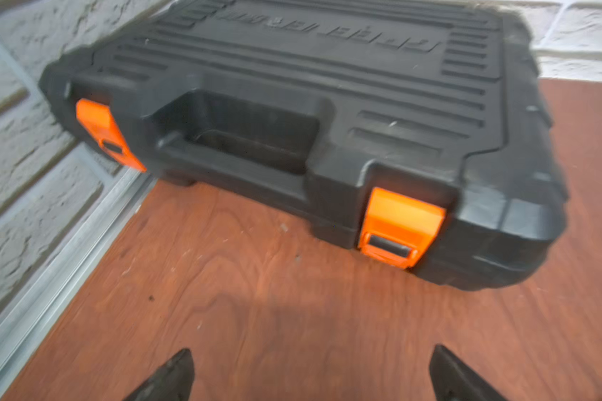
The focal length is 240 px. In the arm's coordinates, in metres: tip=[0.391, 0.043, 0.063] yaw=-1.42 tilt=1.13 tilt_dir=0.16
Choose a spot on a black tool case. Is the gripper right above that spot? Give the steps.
Black tool case: pixel (311, 109)
Spot straight below the gripper: (318, 374)
Offset right in the picture ≈ 0.000 m
Offset up in the picture ≈ 0.121 m
Picture right, in the arm's axes = (cos(yaw), sin(yaw)) = (cos(-1.42), sin(-1.42)) = (0.150, -0.989)
Picture up, in the arm's axes = (-sin(yaw), cos(yaw)) = (0.989, 0.150)
Move = offset right × picture right + offset up × picture up = 0.000 × (0.150, -0.989) + 0.121 × (0.989, 0.150) = (0.120, 0.018) m
Target = tip + move = (0.391, 0.043) + (0.120, 0.018) = (0.511, 0.061) m
Distance to move = √(0.120² + 0.018²) = 0.121 m
Lined up (within 0.02 m)? 0.121 ≥ 0.02, so no
